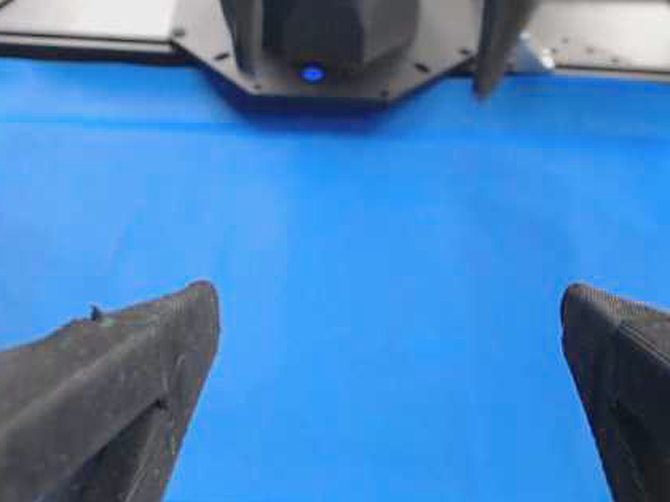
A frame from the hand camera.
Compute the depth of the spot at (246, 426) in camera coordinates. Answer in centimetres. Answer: Approximately 48.1 centimetres.
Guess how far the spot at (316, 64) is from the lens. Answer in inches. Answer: The depth is 25.3 inches.
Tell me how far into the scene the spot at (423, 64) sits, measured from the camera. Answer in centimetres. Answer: 65.2 centimetres, roughly.
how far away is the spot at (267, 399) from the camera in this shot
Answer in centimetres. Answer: I'd say 49.2 centimetres.
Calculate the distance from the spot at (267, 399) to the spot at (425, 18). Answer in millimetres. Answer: Roughly 317 millimetres in a straight line.
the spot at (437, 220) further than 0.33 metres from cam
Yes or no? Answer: yes
